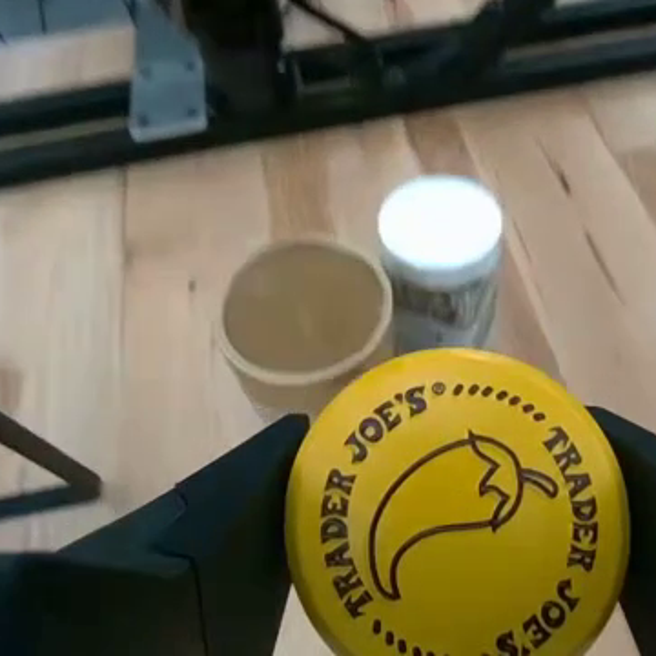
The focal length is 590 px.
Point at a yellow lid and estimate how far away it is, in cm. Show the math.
Position in the image: (458, 498)
Edge pixels: (287, 502), (625, 502)
Apparent size = 625 − 287 = 338 px
Real size ≈ 4.5 cm
Depth = focal length × real size ÷ apparent size = 590 × 4.5 ÷ 338 = 7.9 cm
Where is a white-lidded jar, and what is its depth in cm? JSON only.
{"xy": [441, 219], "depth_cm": 21.1}
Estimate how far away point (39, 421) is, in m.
0.297
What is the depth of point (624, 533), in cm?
7.7
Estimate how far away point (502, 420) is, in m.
0.080
